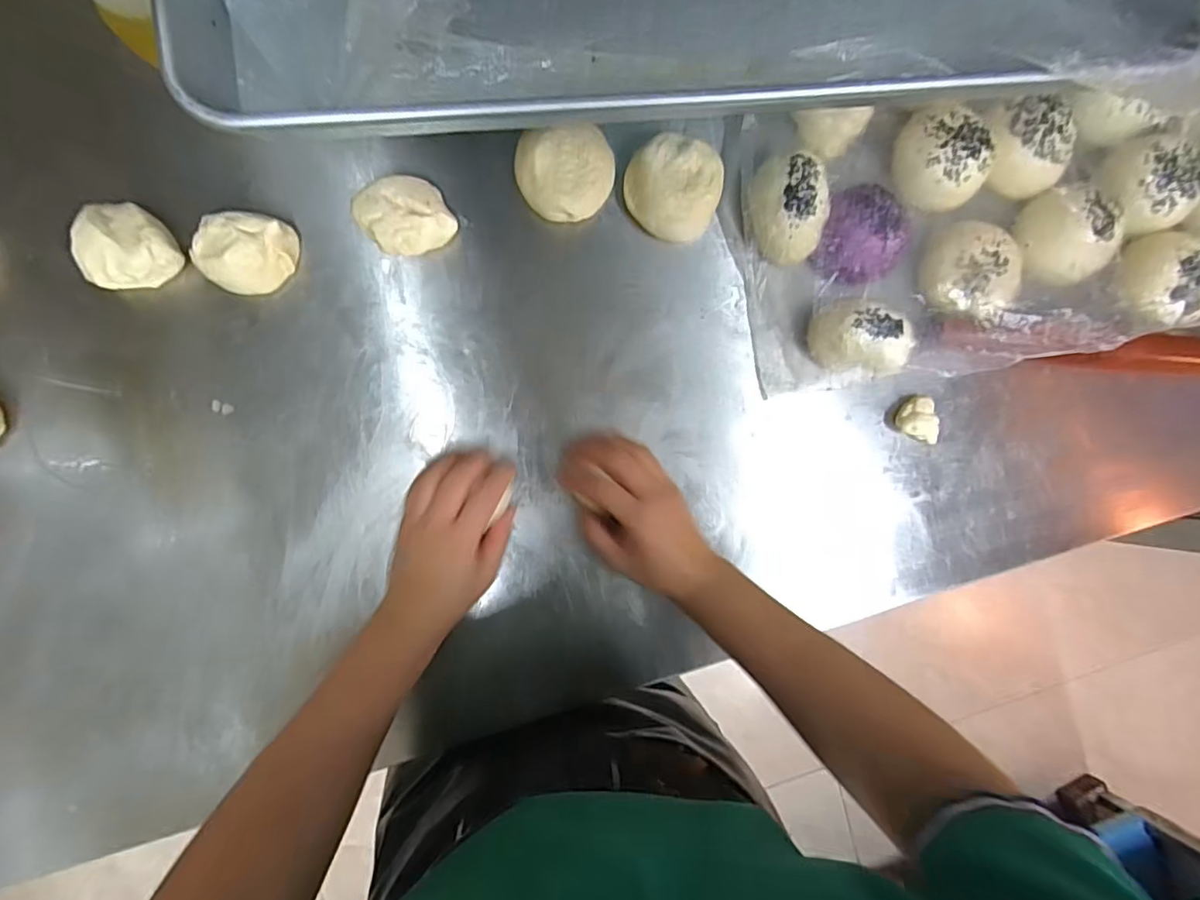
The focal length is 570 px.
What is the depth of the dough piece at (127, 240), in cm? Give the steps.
Opposite edges: (69, 249), (181, 249)
Real span: about 8.1 cm
Span in the image = 181 - 69 = 112 px
Distance from the camera = focal length * real span / span in the image = 570 * 8.1 / 112 = 41.2 cm
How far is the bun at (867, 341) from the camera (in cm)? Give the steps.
Opposite edges: (805, 339), (915, 340)
Real span: about 9.2 cm
Span in the image = sqrt((915 - 805)^2 + (340 - 339)^2) = 110 px
Distance from the camera = focal length * real span / span in the image = 570 * 9.2 / 110 = 47.7 cm
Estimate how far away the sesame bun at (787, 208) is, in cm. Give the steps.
Opposite edges: (789, 153), (788, 266)
Real span: about 9.4 cm
Span in the image = sqrt((789 - 788)^2 + (266 - 153)^2) = 113 px
Distance from the camera = focal length * real span / span in the image = 570 * 9.4 / 113 = 47.4 cm
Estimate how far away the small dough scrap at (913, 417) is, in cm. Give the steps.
Opposite edges: (916, 395), (916, 441)
Real span: about 4.1 cm
Span in the image = 441 - 395 = 46 px
Distance from the camera = focal length * real span / span in the image = 570 * 4.1 / 46 = 50.8 cm
